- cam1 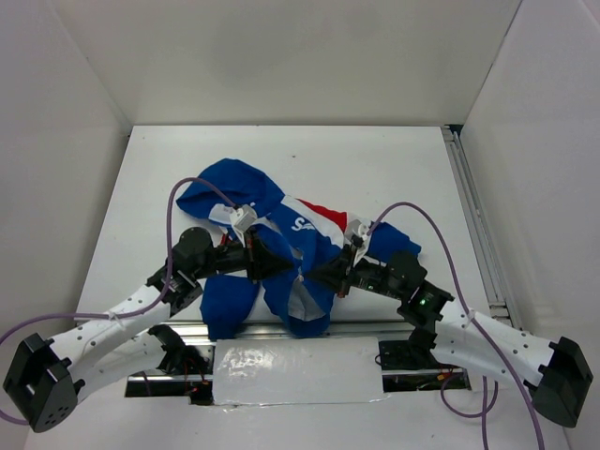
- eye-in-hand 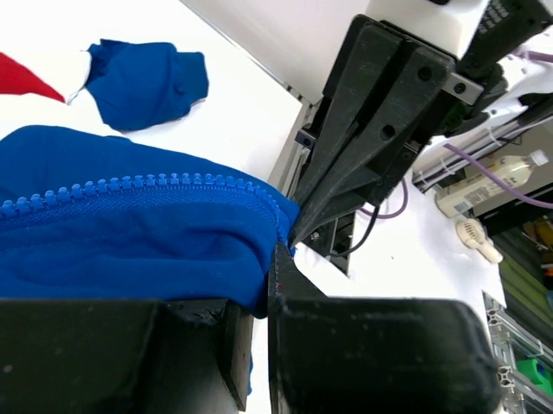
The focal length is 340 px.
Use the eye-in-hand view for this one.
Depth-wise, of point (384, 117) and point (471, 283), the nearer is point (384, 117).
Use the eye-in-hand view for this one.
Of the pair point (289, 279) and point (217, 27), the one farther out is point (217, 27).
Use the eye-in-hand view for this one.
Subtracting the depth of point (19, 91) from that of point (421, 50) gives -0.140 m.
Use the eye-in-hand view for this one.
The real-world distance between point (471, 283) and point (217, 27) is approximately 0.741 m.
